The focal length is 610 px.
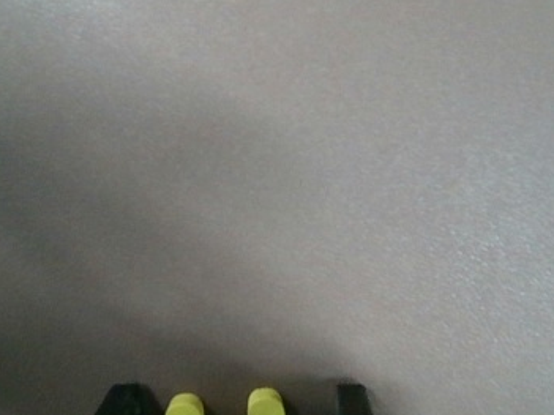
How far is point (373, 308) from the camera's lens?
0.155 meters

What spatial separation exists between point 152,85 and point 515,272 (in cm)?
10.3

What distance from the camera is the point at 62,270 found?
157 millimetres

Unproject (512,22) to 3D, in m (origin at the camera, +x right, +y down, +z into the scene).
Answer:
(0.059, -0.047, 0.153)

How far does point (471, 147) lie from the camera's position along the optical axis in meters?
0.154

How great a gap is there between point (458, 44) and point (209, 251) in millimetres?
82

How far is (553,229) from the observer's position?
154 millimetres

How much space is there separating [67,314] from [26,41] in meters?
0.071

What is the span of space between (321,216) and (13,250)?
7.9cm

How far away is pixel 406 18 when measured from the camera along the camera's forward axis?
153 millimetres

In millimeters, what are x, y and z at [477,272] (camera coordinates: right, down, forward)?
(51, 16, 154)

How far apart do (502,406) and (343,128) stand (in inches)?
3.19

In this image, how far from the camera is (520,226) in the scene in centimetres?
15.4

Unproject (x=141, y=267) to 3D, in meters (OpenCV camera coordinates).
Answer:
(-0.035, 0.015, 0.156)

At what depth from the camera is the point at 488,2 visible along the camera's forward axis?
0.153 m

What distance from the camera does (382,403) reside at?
6.14 inches

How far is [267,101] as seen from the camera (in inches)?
6.09

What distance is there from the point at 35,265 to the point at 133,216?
28mm
